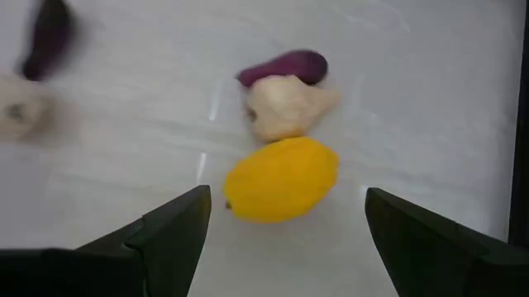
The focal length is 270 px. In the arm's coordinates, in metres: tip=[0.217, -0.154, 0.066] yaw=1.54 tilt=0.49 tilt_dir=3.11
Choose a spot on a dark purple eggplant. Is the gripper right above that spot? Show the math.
Dark purple eggplant: pixel (52, 32)
Spot straight below the gripper: (284, 193)
Error right in the image ≈ -0.152 m
Error up in the image ≈ 0.105 m
Image right, in the arm's axes = (cos(yaw), sin(yaw)) = (cos(1.54), sin(1.54)) = (0.031, 1.000)
Image up, in the arm's axes = (-sin(yaw), cos(yaw)) = (-1.000, 0.031)
Move = error right * image right + error up * image up = -0.152 * (0.031, 1.000) + 0.105 * (-1.000, 0.031) = (-0.110, -0.149) m
Goal = tip + move = (0.217, -0.154) + (-0.110, -0.149) = (0.107, -0.303) m
Length of the move = sqrt((-0.110)^2 + (-0.149)^2) = 0.185 m
Lined up (within 0.02 m)? 0.185 >= 0.02, so no
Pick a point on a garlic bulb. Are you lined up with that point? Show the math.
Garlic bulb: pixel (287, 104)
Spot straight below the gripper: (284, 193)
Error right in the image ≈ 0.002 m
Error up in the image ≈ 0.053 m
Image right, in the arm's axes = (cos(yaw), sin(yaw)) = (cos(1.54), sin(1.54)) = (0.031, 1.000)
Image up, in the arm's axes = (-sin(yaw), cos(yaw)) = (-1.000, 0.031)
Move = error right * image right + error up * image up = 0.002 * (0.031, 1.000) + 0.053 * (-1.000, 0.031) = (-0.053, 0.004) m
Goal = tip + move = (0.217, -0.154) + (-0.053, 0.004) = (0.164, -0.150) m
Length of the move = sqrt((-0.053)^2 + 0.004^2) = 0.053 m
Lined up (within 0.02 m)? 0.053 >= 0.02, so no
